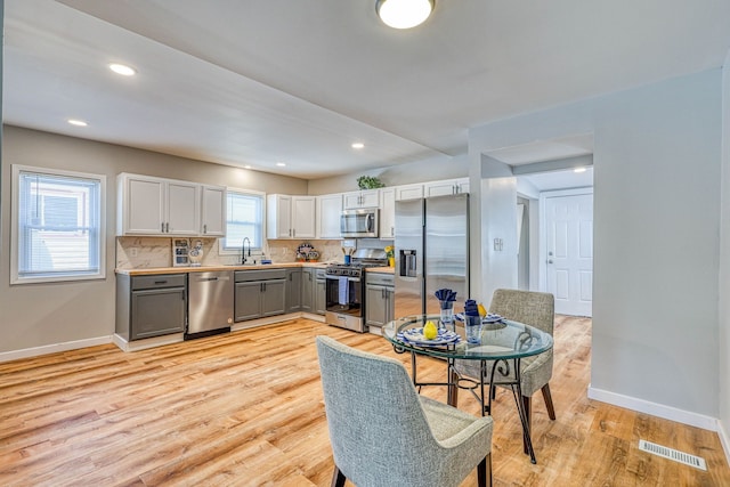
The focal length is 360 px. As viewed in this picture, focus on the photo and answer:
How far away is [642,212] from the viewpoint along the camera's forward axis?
2719mm

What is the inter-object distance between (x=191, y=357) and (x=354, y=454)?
3219 mm

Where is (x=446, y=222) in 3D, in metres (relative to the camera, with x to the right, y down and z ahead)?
(0.90, -0.23, 3.95)

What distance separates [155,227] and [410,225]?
127 inches

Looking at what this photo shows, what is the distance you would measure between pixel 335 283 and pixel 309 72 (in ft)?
11.1

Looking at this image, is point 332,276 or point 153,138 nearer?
point 153,138

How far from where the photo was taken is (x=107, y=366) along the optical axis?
363 cm

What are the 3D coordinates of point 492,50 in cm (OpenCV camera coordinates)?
(80, -121, 224)

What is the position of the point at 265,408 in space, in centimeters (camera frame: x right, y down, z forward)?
(-77, 127, 275)

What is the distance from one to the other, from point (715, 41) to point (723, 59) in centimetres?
32

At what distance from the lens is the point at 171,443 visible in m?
2.29

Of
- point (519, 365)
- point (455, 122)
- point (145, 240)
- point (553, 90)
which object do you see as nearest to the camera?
point (519, 365)

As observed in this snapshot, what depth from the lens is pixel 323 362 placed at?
4.52 feet

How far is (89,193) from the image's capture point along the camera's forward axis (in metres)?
4.36

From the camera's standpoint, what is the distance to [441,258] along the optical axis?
13.1 ft

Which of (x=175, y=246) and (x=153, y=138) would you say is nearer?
(x=153, y=138)

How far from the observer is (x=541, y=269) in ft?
21.0

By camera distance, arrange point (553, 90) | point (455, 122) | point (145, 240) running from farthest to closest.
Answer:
1. point (145, 240)
2. point (455, 122)
3. point (553, 90)

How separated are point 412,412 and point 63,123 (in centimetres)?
453

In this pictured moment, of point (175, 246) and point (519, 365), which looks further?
point (175, 246)

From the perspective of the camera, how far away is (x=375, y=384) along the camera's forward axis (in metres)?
1.19

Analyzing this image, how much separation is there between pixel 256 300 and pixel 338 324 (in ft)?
4.14

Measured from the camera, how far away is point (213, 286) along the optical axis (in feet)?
15.7
